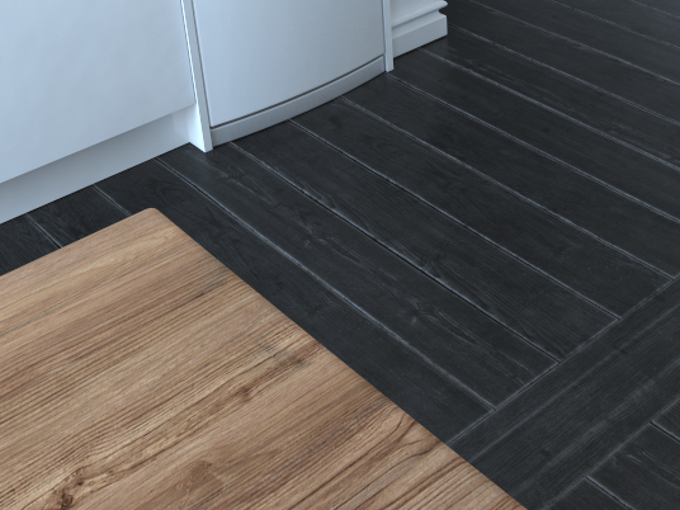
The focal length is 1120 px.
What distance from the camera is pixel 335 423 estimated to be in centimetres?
106

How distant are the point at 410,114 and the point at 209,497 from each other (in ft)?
6.60

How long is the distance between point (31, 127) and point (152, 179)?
0.35 m

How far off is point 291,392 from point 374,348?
112 cm

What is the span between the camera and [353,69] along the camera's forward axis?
9.85 ft

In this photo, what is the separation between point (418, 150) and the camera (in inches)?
109

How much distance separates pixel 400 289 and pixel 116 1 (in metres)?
0.90

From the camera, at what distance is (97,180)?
9.06 feet

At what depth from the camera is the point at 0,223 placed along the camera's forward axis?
2.65 m

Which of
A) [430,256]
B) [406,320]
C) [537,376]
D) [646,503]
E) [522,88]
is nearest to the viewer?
[646,503]

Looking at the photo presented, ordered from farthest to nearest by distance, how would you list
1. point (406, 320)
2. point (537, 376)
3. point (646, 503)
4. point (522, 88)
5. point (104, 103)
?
point (522, 88)
point (104, 103)
point (406, 320)
point (537, 376)
point (646, 503)

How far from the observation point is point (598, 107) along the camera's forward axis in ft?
9.43

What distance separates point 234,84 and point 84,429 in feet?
5.89

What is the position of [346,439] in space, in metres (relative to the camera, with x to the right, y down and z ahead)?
(0.01, 0.16, 1.04)

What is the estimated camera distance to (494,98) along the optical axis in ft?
9.68

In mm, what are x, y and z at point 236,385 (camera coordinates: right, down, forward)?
(-97, 121, 1110)

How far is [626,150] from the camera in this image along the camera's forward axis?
8.85 ft

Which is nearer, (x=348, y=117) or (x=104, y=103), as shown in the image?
(x=104, y=103)

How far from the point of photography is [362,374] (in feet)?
7.06

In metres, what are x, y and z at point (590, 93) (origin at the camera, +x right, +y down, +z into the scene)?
(0.67, -0.43, 2.94)

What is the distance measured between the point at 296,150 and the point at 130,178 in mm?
409

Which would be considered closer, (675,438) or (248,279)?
(675,438)

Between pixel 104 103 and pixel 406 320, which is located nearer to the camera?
pixel 406 320
